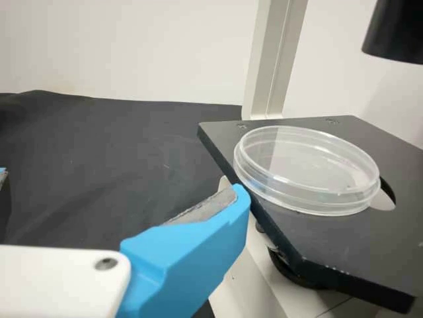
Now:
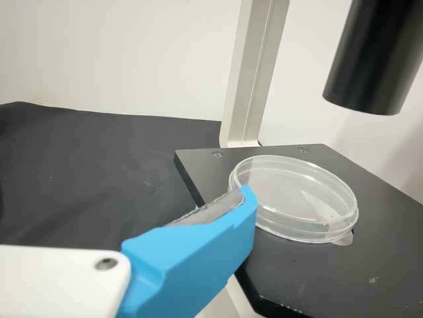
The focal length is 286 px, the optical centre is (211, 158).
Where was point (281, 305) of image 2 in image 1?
[326, 266]
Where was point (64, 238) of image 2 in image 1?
[89, 218]
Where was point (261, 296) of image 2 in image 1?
[304, 258]
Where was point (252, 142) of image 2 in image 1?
[276, 115]
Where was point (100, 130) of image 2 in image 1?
[117, 116]
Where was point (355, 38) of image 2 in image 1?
out of view
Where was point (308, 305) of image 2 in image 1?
[354, 268]
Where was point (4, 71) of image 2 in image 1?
[22, 60]
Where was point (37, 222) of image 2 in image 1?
[62, 204]
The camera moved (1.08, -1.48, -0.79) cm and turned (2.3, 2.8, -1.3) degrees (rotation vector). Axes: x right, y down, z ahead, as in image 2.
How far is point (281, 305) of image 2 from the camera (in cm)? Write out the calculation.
Same point in image 1: (326, 266)
Lens distortion: small
Corrected for the turn = (326, 266) rotated by (-2.3, -2.8, 1.3) degrees = (309, 280)
Disparity in x = 309 - 281 = 28 px
Pixels from centre = 309 - 211 = 98 px
Depth = (focal length * move right - pixels from centre * move ahead) / disparity = (286 * 1.08 - 98 * (-0.79)) / 28 = (308.88 - (-77.42)) / 28 = 386.3 / 28 = 13.8 cm
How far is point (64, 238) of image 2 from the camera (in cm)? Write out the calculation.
Same point in image 1: (89, 218)
Lens distortion: small
Corrected for the turn = (89, 218) rotated by (-2.3, -2.8, 1.3) degrees = (69, 229)
Disparity in y = 229 - 238 = -9 px, too small to triangulate
Depth ~ 43.4 cm
